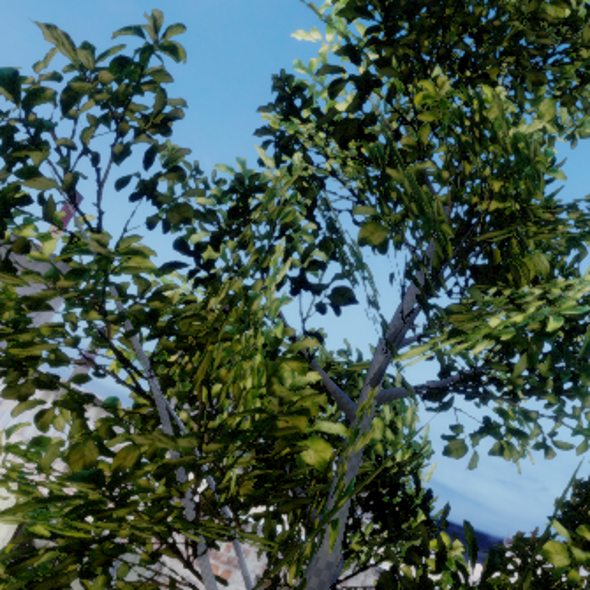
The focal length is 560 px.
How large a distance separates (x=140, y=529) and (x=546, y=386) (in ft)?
10.7

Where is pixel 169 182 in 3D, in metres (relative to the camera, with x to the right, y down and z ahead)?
(-1.33, -1.21, 6.56)

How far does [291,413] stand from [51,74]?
8.09 feet

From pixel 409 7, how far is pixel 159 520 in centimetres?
390

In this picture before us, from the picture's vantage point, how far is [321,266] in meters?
5.18

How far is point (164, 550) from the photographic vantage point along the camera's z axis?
3.89 m

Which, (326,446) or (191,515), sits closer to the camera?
(191,515)

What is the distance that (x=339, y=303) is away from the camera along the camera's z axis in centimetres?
518

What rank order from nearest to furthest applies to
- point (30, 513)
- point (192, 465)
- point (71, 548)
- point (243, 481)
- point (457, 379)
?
point (30, 513) → point (71, 548) → point (243, 481) → point (192, 465) → point (457, 379)

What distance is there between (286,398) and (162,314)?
2.29 metres

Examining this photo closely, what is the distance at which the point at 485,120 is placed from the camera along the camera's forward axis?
11.4 feet

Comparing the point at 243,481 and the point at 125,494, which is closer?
the point at 125,494

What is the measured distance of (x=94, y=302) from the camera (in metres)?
2.30

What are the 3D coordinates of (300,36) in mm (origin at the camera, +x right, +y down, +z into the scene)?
(96, -2423, 5585)

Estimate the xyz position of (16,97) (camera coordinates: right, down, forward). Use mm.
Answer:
(-920, -653, 2093)

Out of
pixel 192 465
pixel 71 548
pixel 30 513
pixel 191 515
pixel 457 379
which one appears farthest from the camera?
pixel 457 379

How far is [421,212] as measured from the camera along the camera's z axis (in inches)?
138

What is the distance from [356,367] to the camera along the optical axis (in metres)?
5.82

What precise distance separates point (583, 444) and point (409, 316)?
1778mm

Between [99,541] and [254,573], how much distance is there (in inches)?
286

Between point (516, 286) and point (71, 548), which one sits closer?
point (71, 548)

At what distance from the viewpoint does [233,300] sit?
2.76 metres

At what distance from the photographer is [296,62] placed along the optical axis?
5744 millimetres
